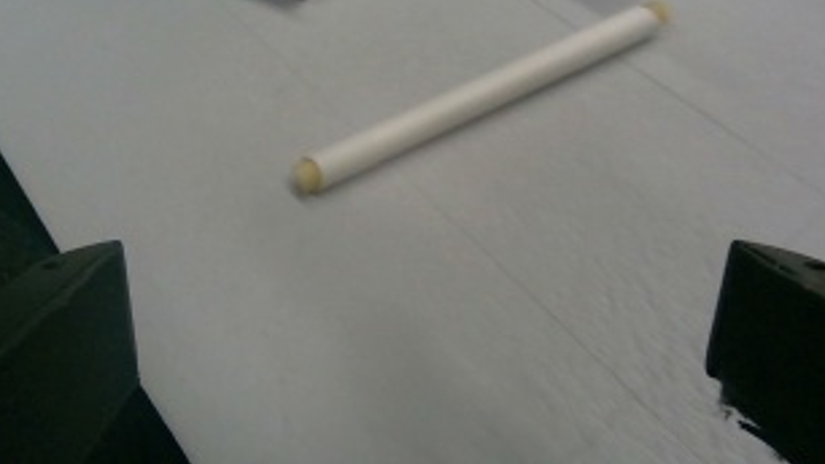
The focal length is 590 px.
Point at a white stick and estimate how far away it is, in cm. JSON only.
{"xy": [335, 163], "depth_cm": 19.8}
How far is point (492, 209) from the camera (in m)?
0.196
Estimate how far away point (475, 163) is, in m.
0.204
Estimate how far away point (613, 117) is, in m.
0.206
